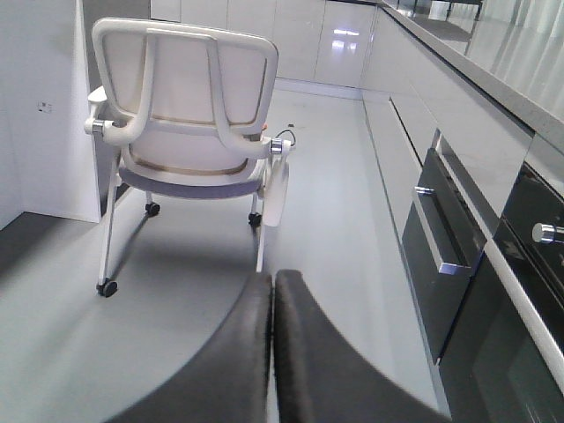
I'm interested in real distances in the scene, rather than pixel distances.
> Determine the distance from pixel x=220, y=141 to pixel x=445, y=316. A rough figure will do.
29 inches.
> Determine the distance from pixel x=372, y=148 to pixel x=67, y=343. A rough figure will do.
81 inches.
> Determine the distance from pixel x=409, y=152 to pixel x=448, y=380. A rough figure will do.
37 inches.
> I need to know which is nearer the camera, pixel x=372, y=148 or pixel x=445, y=316.
Pixel x=445, y=316.
> Find the depth of pixel x=409, y=152. A rough figure will do.
69 inches.
